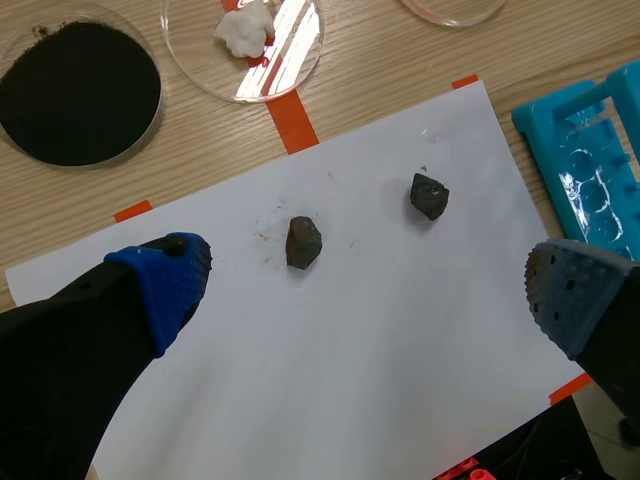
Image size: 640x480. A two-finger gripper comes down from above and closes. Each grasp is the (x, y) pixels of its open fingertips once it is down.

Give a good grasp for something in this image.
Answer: [[267, 243], [339, 244]]

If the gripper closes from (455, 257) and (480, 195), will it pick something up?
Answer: No

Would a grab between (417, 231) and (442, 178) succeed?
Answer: Yes

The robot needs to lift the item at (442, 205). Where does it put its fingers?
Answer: [[407, 231], [436, 169]]

